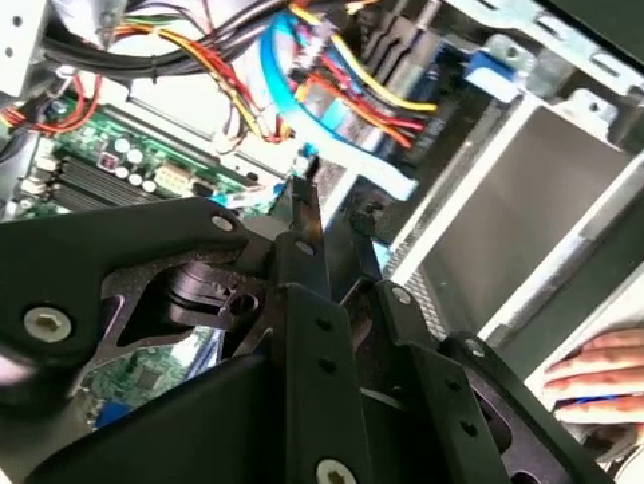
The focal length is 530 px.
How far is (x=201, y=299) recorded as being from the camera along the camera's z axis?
0.107 meters

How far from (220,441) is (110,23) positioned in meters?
0.245

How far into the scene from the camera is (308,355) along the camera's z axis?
3.25 inches

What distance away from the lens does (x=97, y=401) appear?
0.417 meters

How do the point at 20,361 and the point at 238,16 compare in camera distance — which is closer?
the point at 20,361

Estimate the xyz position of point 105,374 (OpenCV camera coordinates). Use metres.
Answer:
(-0.172, 0.105, 0.405)

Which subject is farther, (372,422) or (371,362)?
(371,362)

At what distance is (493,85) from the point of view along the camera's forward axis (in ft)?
0.581

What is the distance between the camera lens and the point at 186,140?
13.13 inches

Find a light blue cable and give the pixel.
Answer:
(374,174)

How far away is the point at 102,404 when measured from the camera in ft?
1.371

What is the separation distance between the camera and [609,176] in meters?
0.198

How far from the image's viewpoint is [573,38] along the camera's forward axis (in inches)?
6.51

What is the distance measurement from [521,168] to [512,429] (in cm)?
20.5

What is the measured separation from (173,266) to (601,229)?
160mm

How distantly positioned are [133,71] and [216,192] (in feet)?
0.322

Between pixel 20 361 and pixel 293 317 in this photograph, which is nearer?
pixel 20 361

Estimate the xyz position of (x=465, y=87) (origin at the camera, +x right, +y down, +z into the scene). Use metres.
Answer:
(0.048, -0.052, 0.184)
